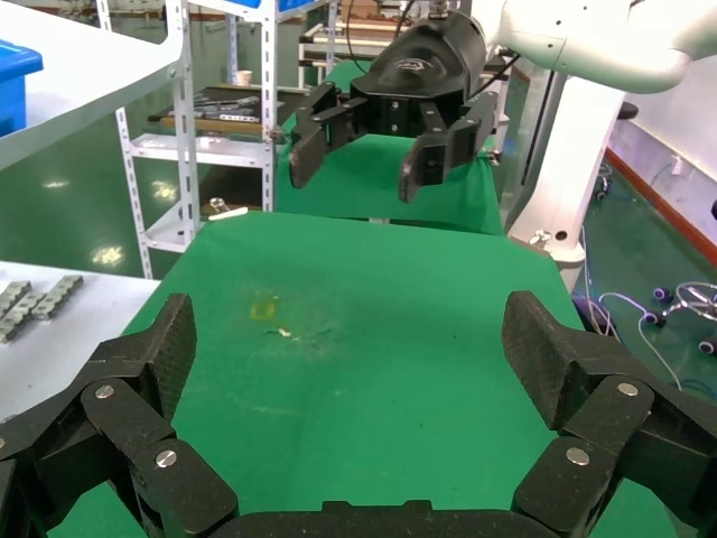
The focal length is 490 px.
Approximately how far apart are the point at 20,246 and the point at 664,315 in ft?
9.81

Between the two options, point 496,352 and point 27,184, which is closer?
point 496,352

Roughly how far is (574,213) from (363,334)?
150.1cm

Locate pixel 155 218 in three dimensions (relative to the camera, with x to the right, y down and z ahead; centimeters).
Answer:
(-108.8, -27.3, 252.3)

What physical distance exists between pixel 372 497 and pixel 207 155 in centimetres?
119.3

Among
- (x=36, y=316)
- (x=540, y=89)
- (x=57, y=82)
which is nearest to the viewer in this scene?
(x=57, y=82)

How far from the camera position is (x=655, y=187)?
131.30 inches

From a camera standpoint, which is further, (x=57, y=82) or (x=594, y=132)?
(x=594, y=132)

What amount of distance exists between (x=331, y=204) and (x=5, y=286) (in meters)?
0.83

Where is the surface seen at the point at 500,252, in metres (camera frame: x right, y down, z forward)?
(0.235, -0.027, 0.840)

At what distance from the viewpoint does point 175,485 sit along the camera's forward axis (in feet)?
0.26

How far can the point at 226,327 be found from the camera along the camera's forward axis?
23.90 inches

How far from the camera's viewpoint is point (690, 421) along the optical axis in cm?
10.3

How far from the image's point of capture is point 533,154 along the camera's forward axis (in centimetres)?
182.7

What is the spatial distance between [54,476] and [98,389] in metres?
0.02

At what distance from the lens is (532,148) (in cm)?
184.4

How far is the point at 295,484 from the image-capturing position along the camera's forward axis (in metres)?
0.44

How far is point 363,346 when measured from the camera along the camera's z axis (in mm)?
606

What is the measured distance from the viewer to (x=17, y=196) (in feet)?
8.59

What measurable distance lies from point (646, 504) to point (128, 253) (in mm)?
2269

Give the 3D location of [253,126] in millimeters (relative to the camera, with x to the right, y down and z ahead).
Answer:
(-328, -445, 1500)

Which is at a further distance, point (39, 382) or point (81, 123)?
point (39, 382)

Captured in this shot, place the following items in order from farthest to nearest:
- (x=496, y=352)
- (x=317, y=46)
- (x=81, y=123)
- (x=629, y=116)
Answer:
(x=629, y=116)
(x=317, y=46)
(x=496, y=352)
(x=81, y=123)
